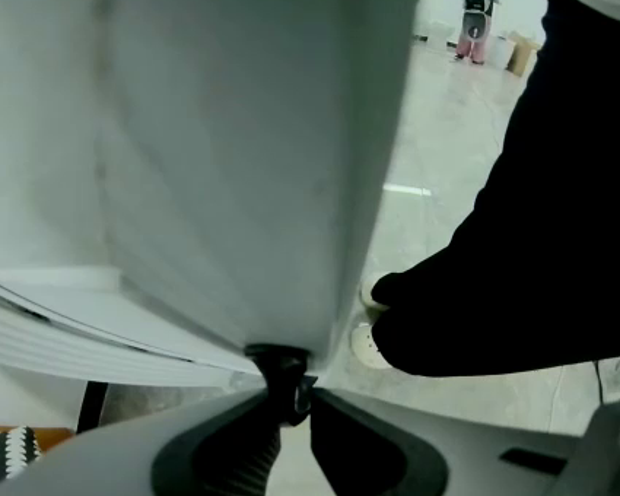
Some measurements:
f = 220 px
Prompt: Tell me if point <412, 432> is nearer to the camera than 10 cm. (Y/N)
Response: Y.

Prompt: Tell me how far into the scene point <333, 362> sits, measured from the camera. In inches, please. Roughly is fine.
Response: 23 in.

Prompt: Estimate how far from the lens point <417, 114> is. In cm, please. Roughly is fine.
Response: 131 cm.

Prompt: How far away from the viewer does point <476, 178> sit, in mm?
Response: 978 mm.

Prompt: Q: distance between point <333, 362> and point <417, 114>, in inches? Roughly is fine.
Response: 62 in.

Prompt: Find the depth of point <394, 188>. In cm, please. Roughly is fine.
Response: 94 cm.

